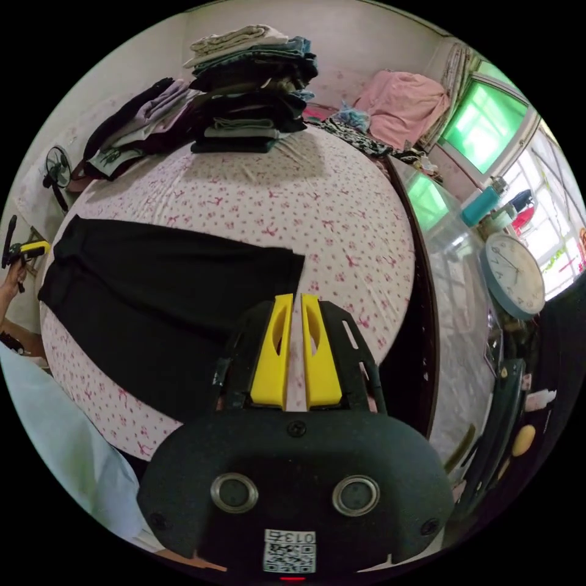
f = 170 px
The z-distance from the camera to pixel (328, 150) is 44.2 centimeters.
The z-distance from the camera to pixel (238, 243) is 25.9 centimeters.
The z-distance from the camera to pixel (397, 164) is 45.9 centimeters.
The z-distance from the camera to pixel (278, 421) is 4.7 centimeters.
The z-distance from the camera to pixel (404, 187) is 38.9 centimeters.
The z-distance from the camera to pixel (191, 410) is 16.5 centimeters.
